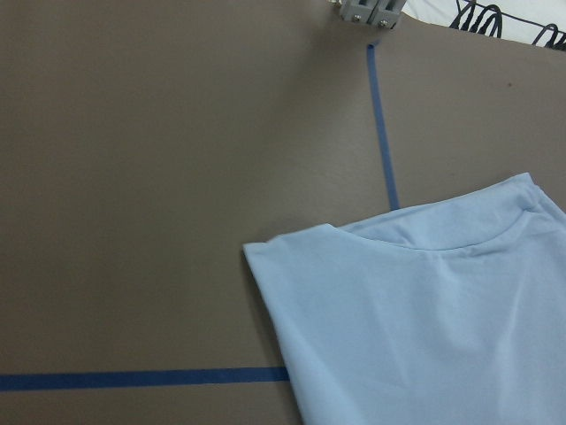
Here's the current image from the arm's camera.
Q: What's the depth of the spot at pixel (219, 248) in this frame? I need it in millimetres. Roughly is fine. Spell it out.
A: three hundred thirty-seven millimetres
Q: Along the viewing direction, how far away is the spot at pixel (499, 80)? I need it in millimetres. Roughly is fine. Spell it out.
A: five hundred six millimetres
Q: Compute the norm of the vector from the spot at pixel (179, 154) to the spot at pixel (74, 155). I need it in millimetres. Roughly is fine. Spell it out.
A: eighty-four millimetres
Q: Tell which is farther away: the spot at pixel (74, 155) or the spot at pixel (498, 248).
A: the spot at pixel (498, 248)
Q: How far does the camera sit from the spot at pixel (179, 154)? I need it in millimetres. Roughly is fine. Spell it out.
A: three hundred sixty-one millimetres
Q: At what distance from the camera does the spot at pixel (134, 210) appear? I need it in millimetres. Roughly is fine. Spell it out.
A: three hundred thirty-two millimetres
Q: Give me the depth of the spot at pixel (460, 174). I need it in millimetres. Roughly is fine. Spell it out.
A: four hundred thirty millimetres
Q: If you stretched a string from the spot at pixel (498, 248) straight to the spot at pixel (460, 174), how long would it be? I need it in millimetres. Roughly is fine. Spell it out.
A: eighty-three millimetres
